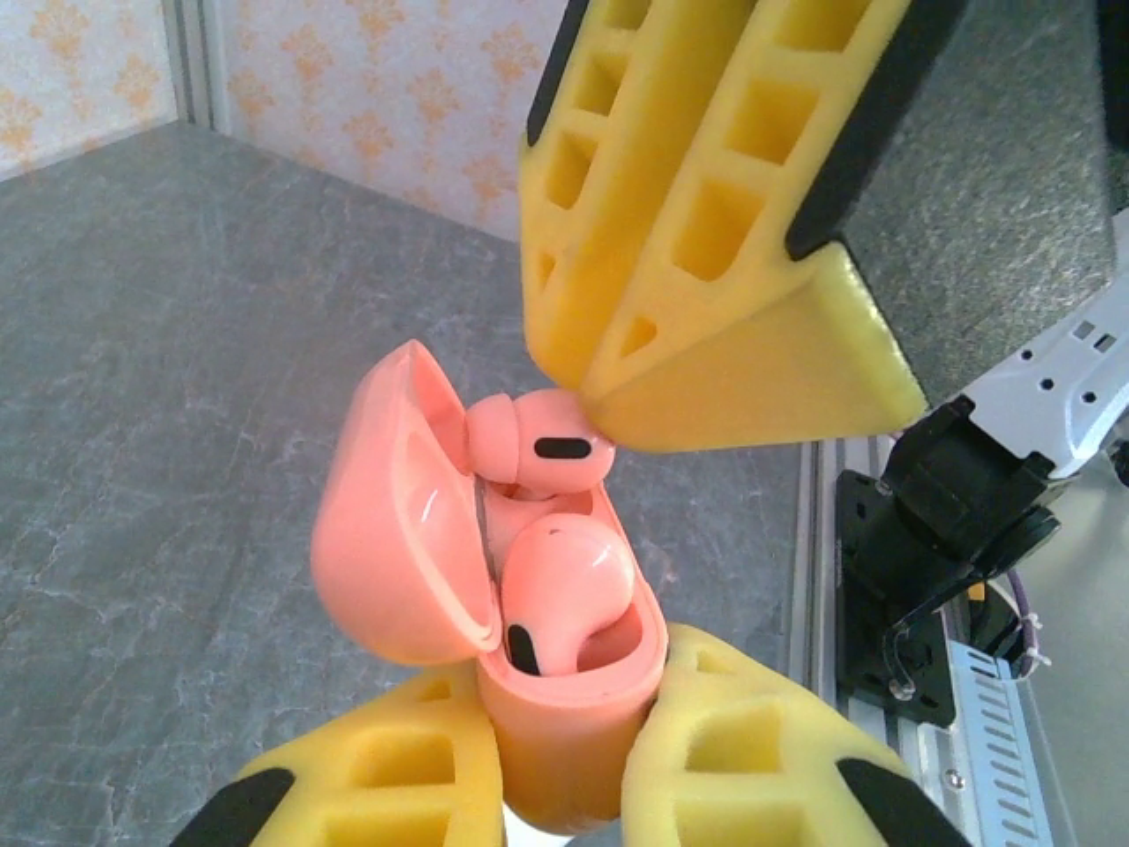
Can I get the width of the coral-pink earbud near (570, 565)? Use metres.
0.015 m
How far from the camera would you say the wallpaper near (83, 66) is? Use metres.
0.636 m
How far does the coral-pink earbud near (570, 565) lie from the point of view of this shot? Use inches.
3.0 in
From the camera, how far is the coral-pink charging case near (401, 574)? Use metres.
0.066 m
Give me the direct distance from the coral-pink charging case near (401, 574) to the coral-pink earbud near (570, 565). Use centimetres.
2.0 cm
